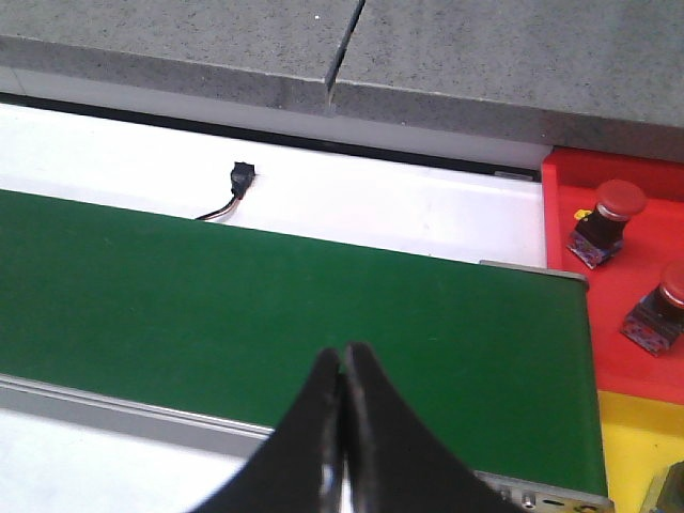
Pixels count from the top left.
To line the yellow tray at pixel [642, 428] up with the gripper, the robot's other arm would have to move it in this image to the left.
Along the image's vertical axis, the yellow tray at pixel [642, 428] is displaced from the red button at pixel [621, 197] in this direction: down.
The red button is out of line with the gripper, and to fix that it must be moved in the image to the left.
